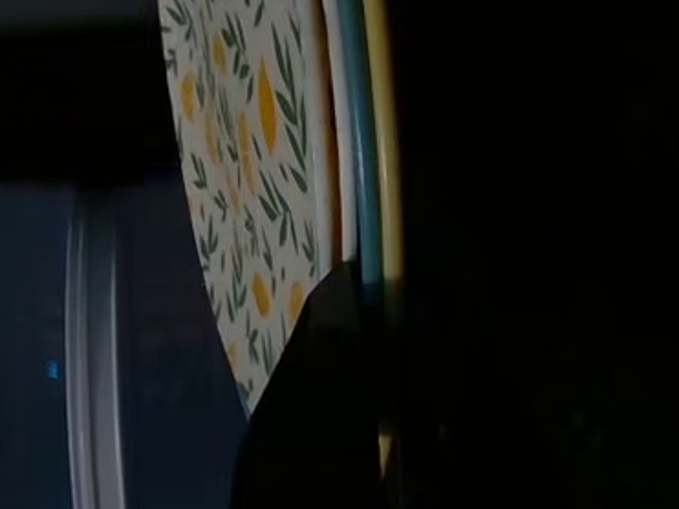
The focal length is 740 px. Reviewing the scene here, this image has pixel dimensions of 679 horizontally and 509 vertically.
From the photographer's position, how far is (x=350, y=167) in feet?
0.29

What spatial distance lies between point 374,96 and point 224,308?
14.7cm

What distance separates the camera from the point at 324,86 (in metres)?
0.09

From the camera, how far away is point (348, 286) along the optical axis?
9.2 centimetres

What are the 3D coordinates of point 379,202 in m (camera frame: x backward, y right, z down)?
(-0.088, 0.005, -0.006)

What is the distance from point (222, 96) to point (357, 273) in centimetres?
10.4

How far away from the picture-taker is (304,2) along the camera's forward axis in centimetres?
8.9

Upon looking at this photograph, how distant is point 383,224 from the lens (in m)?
0.09

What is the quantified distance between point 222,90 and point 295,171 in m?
0.06

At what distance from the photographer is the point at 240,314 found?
20.3cm

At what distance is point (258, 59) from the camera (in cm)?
14.9

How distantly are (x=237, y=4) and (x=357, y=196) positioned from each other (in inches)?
3.44

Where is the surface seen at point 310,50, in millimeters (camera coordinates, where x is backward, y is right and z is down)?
(-90, -4, -26)

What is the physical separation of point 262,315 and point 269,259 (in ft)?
0.07

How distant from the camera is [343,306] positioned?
8.9cm

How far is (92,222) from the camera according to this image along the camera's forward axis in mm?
394

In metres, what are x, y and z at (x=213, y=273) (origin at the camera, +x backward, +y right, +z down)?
(-0.226, -0.039, 0.006)
